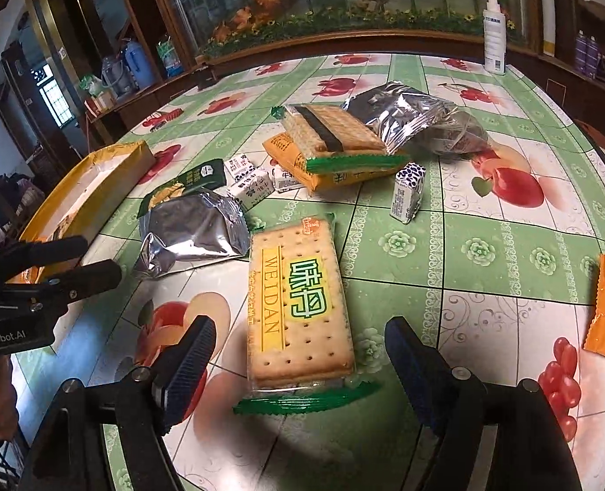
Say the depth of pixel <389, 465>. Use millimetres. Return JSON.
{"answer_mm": 81}
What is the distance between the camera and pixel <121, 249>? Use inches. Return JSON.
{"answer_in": 8.4}
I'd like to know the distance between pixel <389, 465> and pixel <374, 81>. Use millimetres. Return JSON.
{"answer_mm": 442}
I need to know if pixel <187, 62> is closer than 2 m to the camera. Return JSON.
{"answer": true}
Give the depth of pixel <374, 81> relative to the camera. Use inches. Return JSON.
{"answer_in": 13.7}
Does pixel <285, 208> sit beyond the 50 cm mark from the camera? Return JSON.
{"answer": false}
